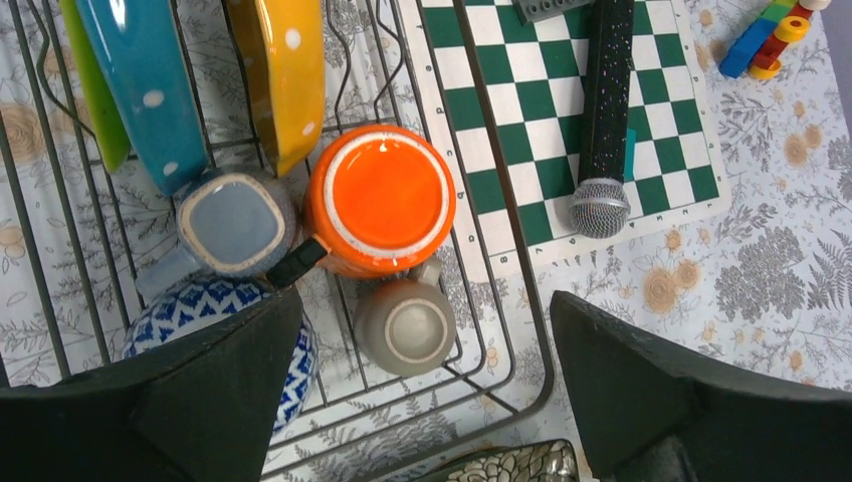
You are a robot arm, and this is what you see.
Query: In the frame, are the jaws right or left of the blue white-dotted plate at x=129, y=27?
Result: Right.
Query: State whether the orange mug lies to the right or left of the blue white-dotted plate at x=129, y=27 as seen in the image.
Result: Right.
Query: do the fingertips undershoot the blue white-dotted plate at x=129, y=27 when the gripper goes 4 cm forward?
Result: Yep.
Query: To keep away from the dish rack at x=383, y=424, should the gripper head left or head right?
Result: Right.
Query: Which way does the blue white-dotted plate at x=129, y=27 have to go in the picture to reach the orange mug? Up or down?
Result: Down.
